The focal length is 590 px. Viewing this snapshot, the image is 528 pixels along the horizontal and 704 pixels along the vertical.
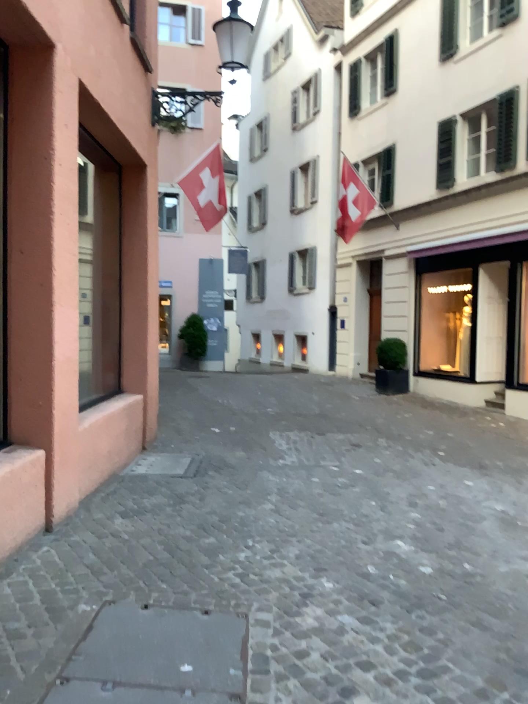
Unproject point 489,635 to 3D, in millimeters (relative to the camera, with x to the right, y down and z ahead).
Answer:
(1094, 1404, 2834)

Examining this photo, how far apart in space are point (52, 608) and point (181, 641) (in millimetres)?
660

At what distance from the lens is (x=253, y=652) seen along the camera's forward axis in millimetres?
2496

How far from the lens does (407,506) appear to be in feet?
15.9

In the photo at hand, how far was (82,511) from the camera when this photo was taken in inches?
164

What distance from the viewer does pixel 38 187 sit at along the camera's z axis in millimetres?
3848

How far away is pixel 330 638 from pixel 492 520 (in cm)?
259

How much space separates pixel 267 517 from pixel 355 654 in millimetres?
1828

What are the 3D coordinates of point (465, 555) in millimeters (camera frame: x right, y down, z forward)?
(1345, 1408, 3914)

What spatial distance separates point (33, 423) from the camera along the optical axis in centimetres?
388

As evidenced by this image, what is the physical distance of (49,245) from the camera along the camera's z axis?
3.89 metres

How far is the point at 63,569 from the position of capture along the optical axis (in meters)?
3.16

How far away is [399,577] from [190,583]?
123 centimetres

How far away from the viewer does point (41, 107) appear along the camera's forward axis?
383cm

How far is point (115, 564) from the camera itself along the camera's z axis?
3299 millimetres

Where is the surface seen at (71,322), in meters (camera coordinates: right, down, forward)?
(-1.37, -0.16, 4.20)
